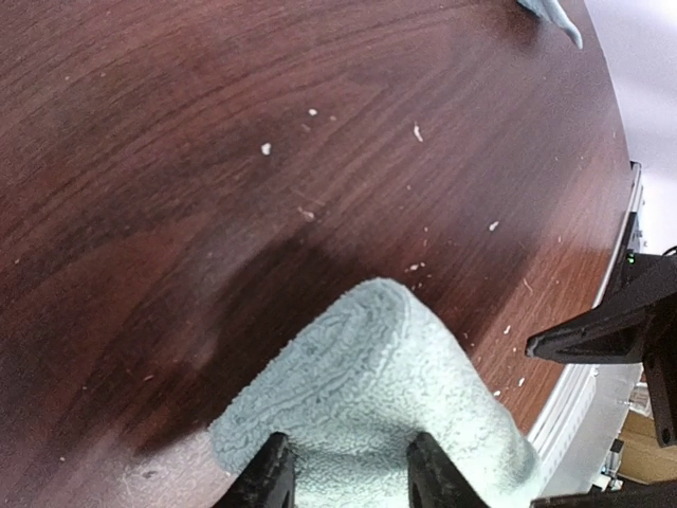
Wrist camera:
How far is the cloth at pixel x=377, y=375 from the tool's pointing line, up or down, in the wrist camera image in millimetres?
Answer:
Up 26mm.
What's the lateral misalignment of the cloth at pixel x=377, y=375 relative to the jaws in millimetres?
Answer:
Right 6mm.
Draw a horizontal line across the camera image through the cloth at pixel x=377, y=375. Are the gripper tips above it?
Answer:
No.
